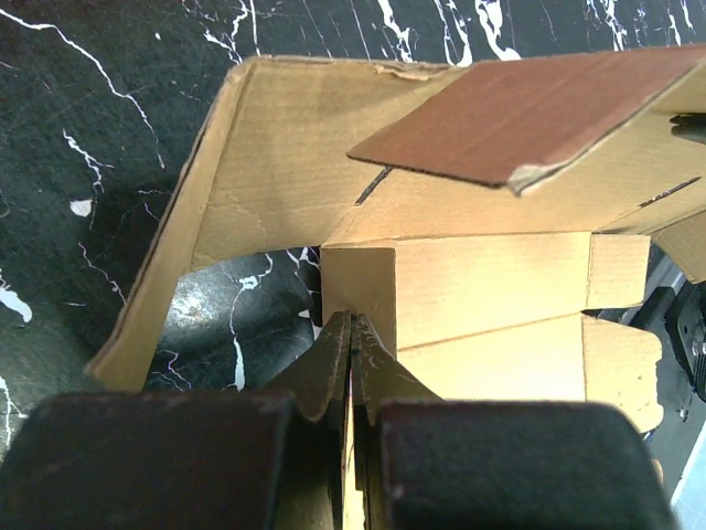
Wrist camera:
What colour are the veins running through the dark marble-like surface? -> The veins are white.
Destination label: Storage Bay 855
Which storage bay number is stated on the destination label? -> Storage Bay 855
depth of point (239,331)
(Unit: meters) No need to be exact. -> 0.15
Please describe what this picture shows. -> An opened cardboard box with its flaps spread lies on a dark, white-veined surface, with the dark jaws of a gripper in the foreground.
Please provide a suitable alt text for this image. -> A gripper positioned above an unfolded cardboard box on a marble-patterned surface.
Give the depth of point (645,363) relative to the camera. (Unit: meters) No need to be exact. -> 0.26
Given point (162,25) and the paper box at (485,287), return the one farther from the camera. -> paper box at (485,287)
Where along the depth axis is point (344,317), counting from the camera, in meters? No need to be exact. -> 0.14
